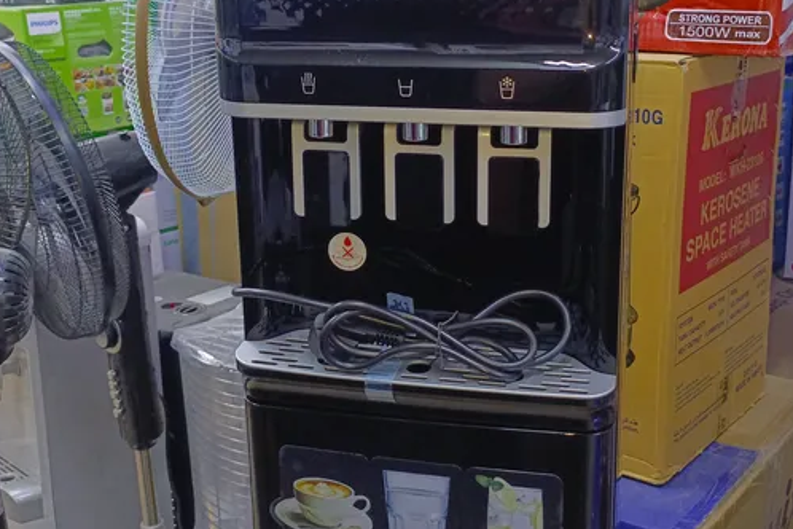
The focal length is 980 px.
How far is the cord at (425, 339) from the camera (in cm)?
84.8
